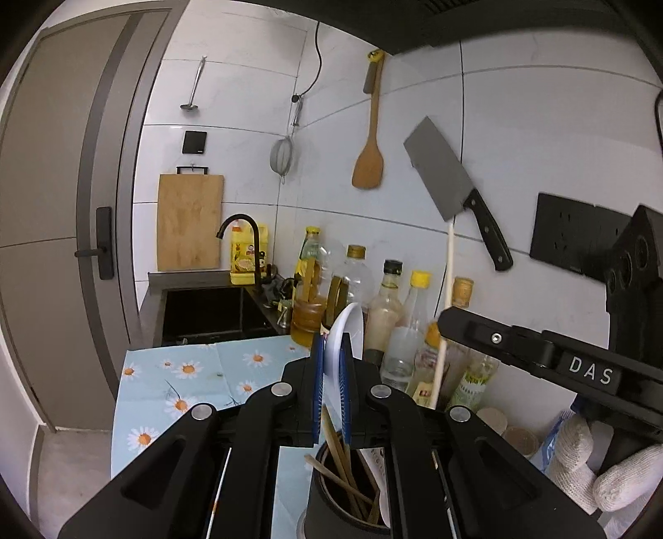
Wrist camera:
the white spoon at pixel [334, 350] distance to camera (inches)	4
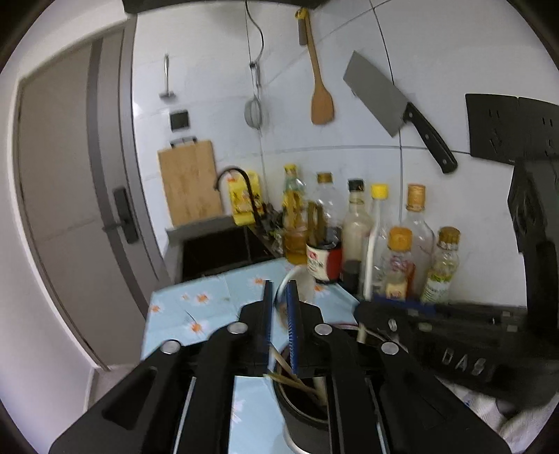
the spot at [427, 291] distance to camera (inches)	10
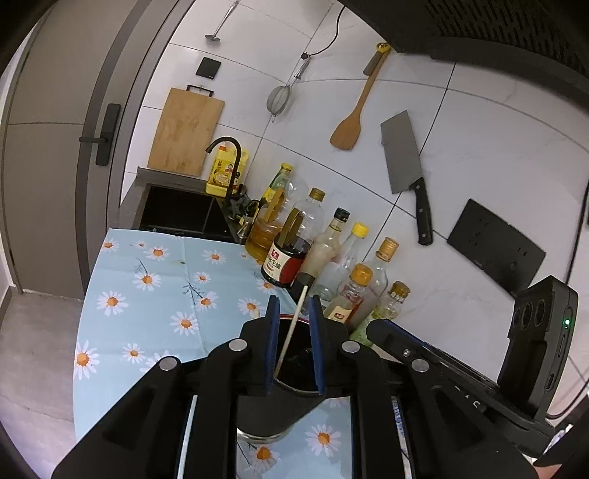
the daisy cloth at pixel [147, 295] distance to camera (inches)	14
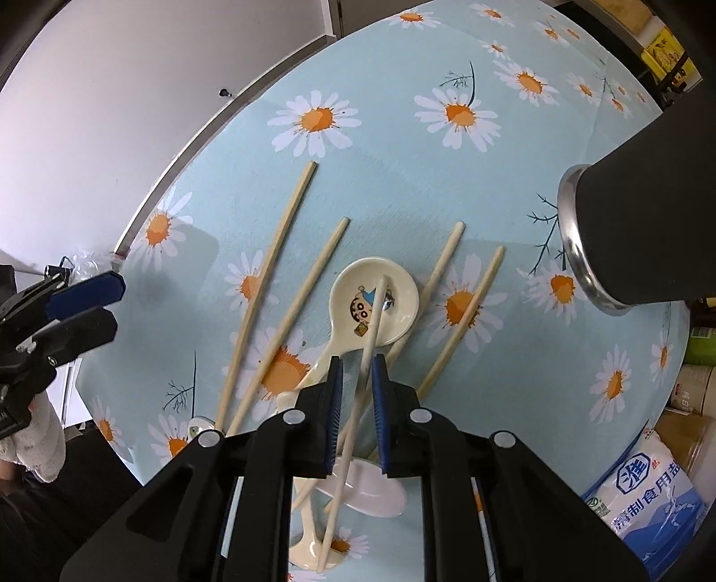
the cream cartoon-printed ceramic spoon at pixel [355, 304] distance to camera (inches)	5
